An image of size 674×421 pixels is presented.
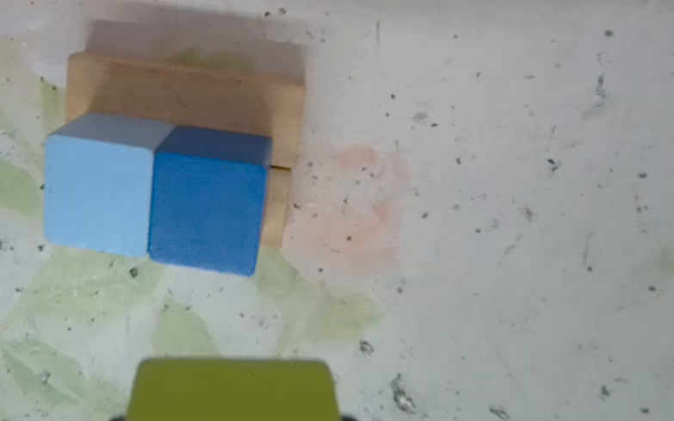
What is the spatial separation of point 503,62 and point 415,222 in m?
0.055

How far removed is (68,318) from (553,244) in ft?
0.560

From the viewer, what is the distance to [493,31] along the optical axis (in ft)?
0.605

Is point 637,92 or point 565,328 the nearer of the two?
point 637,92

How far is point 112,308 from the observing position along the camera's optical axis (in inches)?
8.21

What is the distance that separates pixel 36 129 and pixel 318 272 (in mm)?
109

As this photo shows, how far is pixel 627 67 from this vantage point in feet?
0.625

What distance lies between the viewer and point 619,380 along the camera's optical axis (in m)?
0.226

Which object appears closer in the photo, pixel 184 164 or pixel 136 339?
pixel 184 164

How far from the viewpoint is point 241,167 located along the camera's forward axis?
0.489 ft

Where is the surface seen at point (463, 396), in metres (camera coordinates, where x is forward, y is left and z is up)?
(0.226, -0.041, -0.059)

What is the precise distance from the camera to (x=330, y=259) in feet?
0.677

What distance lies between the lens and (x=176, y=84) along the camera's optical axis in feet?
0.556

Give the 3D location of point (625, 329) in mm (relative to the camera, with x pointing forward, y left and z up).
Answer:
(219, -91, -34)

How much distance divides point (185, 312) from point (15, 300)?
65 mm

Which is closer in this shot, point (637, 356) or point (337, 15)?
point (337, 15)

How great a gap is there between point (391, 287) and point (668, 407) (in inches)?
3.92

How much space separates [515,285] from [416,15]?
9.1 centimetres

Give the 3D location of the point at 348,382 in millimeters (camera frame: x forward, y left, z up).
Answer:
(222, -1, -56)

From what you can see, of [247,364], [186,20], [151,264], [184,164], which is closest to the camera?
[247,364]

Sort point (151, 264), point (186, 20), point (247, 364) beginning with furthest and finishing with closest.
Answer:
point (151, 264), point (186, 20), point (247, 364)

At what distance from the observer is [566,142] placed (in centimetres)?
19.7

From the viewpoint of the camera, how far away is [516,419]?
0.229 metres
